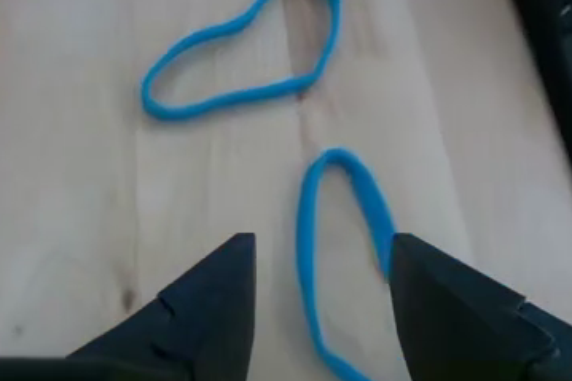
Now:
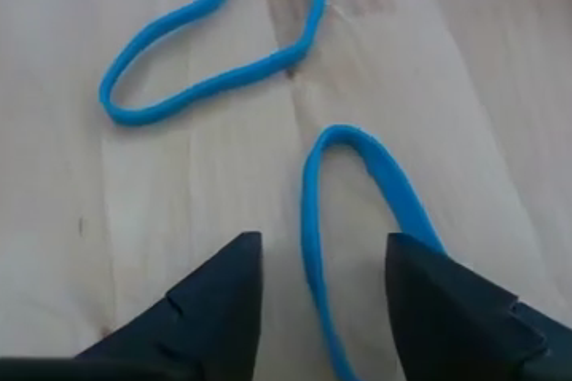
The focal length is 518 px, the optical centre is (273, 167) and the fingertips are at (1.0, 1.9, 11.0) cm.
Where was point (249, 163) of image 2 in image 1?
[259, 169]
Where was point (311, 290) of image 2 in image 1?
[301, 290]
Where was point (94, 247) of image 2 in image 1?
[124, 222]
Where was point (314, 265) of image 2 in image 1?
[306, 266]
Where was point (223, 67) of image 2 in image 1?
[247, 83]
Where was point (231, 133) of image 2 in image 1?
[246, 140]
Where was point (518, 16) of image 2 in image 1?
[481, 81]
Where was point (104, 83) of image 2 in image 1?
[145, 79]
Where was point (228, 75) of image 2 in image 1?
[250, 91]
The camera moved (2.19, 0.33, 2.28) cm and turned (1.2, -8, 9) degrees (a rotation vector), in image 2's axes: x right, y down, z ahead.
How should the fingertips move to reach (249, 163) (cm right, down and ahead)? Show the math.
Match in image 1: (259, 169)
Lens distortion: small
Corrected for the turn = (259, 169) rotated by (-1.2, 8, -9) degrees = (333, 176)
Shift in x = 333 - 249 = 84 px
Pixels from centre = 333 - 273 = 60 px
Depth = (focal length × move right - pixels from centre × move ahead) / shift = (518 × 2.19 - 60 × 2.28) / 84 = (1134.42 - 136.8) / 84 = 997.62 / 84 = 11.9 cm
Right of the camera = (x - centre x) × depth / focal length = (249 - 273) × 11.9 / 518 = -0.6 cm
Down from the camera = (y - centre y) × depth / focal length = (163 - 167) × 11.9 / 518 = -0.1 cm
From the fingertips = (right, down, depth) - fingertips = (-0.6, -0.1, 11.9) - (1.0, 1.9, 11.0) = (-1.6, -2.0, 0.9) cm
Between the fingers? maybe
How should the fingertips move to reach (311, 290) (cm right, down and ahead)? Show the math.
Match in image 1: (301, 290)
Lens distortion: small
Corrected for the turn = (301, 290) rotated by (-1.2, 8, -9) degrees = (395, 292)
Shift in x = 395 - 311 = 84 px
Pixels from centre = 395 - 273 = 122 px
Depth = (focal length × move right - pixels from centre × move ahead) / shift = (518 × 2.19 - 122 × 2.28) / 84 = (1134.42 - 278.16) / 84 = 856.26 / 84 = 10.2 cm
Right of the camera = (x - centre x) × depth / focal length = (311 - 273) × 10.2 / 518 = 0.7 cm
Down from the camera = (y - centre y) × depth / focal length = (290 - 167) × 10.2 / 518 = 2.4 cm
From the fingertips = (right, down, depth) - fingertips = (0.7, 2.4, 10.2) - (1.0, 1.9, 11.0) = (-0.3, 0.5, -0.8) cm
Between the fingers? yes
